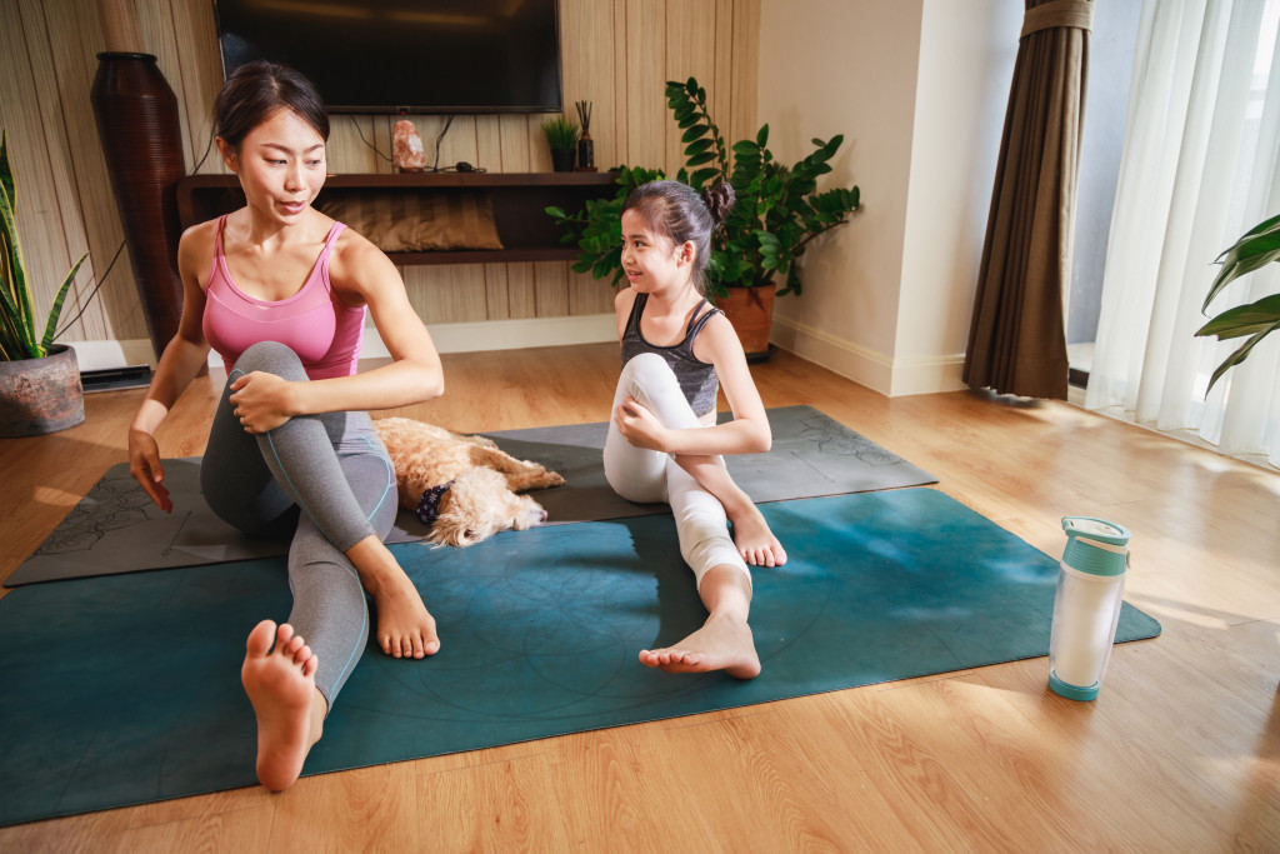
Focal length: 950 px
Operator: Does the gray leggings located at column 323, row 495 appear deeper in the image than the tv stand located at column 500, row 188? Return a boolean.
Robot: false
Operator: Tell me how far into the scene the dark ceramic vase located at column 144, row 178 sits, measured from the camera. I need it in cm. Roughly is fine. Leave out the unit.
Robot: 301
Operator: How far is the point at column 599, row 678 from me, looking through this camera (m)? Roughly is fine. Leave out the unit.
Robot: 1.44
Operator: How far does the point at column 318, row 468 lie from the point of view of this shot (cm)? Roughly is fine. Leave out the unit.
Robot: 143
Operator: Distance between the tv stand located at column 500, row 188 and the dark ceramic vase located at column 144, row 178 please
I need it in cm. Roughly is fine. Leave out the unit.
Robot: 120
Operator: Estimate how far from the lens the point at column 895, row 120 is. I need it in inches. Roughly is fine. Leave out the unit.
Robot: 114
